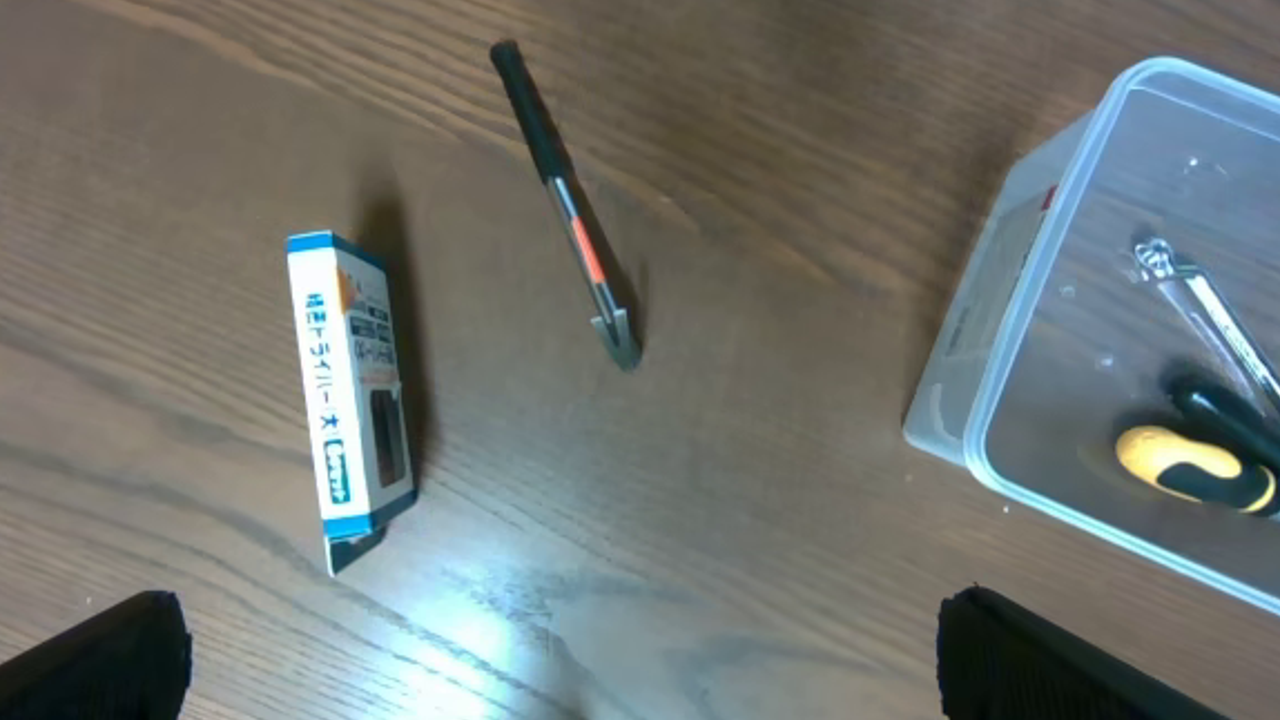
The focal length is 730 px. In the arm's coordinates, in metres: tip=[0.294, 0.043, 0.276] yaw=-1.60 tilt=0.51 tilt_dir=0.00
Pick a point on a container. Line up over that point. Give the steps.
Container: pixel (1064, 335)
Where the gripper would land: (587, 459)
Error right in the picture ≈ 0.249 m
Error up in the picture ≈ 0.068 m
Picture right, in the arm's axes = (cos(yaw), sin(yaw)) = (cos(-1.60), sin(-1.60)) = (-0.029, -1.000)
Picture up, in the arm's axes = (-sin(yaw), cos(yaw)) = (1.000, -0.029)
Move = error right × picture right + error up × picture up = 0.249 × (-0.029, -1.000) + 0.068 × (1.000, -0.029) = (0.061, -0.251) m
Target = tip + move = (0.294, 0.043) + (0.061, -0.251) = (0.355, -0.208) m
Length of the move = √(0.061² + (-0.251)²) = 0.258 m
Already lined up (within 0.02 m)? 0.258 ≥ 0.02, so no
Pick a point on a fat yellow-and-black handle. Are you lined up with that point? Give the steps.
Fat yellow-and-black handle: pixel (1180, 464)
Where the gripper would land: (587, 459)
Error right in the picture ≈ 0.282 m
Error up in the picture ≈ 0.004 m
Picture right, in the arm's axes = (cos(yaw), sin(yaw)) = (cos(-1.60), sin(-1.60)) = (-0.029, -1.000)
Picture up, in the arm's axes = (-sin(yaw), cos(yaw)) = (1.000, -0.029)
Move = error right × picture right + error up × picture up = 0.282 × (-0.029, -1.000) + 0.004 × (1.000, -0.029) = (-0.004, -0.282) m
Target = tip + move = (0.294, 0.043) + (-0.004, -0.282) = (0.290, -0.239) m
Length of the move = √((-0.004)² + (-0.282)²) = 0.282 m
Lined up (within 0.02 m)? 0.282 ≥ 0.02, so no
